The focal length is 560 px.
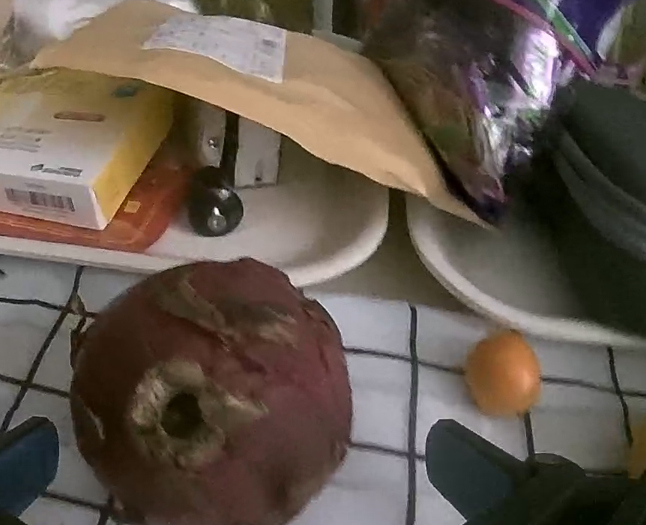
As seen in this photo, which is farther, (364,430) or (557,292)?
(557,292)

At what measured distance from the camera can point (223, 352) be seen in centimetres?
11.7

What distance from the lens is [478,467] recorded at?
0.105 metres

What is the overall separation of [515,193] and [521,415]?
101 millimetres

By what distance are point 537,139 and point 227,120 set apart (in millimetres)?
144

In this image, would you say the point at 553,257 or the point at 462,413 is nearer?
the point at 462,413

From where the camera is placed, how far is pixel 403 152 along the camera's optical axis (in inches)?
9.19

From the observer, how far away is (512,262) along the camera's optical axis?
238 mm

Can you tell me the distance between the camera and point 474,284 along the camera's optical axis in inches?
8.90

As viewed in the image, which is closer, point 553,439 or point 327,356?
point 327,356

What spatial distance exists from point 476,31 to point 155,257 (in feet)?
0.562

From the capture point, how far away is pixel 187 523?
4.70 inches

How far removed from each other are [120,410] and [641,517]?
10.4 centimetres

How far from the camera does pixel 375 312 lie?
0.224 metres

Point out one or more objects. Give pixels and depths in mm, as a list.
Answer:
- large dark-red round fruit [210,403]: 112 mm
- small orange fruit [503,371]: 185 mm

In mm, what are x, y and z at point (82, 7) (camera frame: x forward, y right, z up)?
(284, -136, 152)

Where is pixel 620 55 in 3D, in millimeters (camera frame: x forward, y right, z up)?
(308, 195, 133)

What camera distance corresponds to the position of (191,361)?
0.378ft
